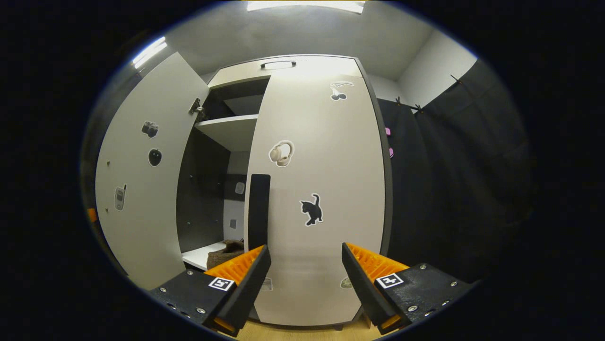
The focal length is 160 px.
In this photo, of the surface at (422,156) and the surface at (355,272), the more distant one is the surface at (422,156).
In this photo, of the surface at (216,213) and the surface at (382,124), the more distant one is the surface at (216,213).
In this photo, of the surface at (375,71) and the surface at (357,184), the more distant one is the surface at (375,71).
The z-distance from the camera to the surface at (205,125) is 35.0 centimeters.
